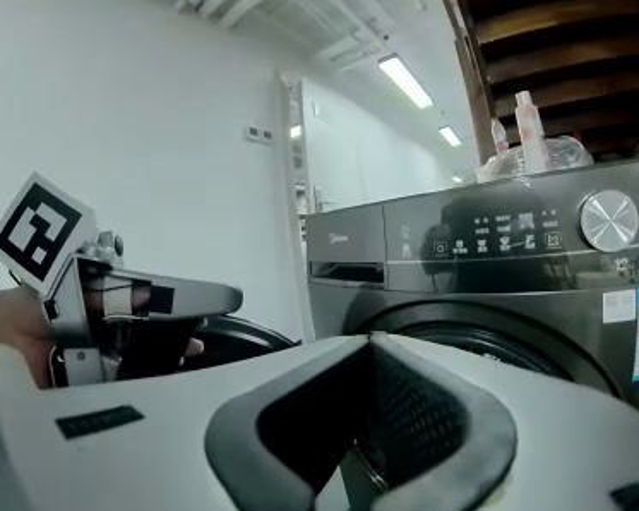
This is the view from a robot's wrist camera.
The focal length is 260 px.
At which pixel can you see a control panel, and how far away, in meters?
[525, 228], 0.23 m
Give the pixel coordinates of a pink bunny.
Can't see any pink bunny
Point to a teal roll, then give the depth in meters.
Can't see any teal roll
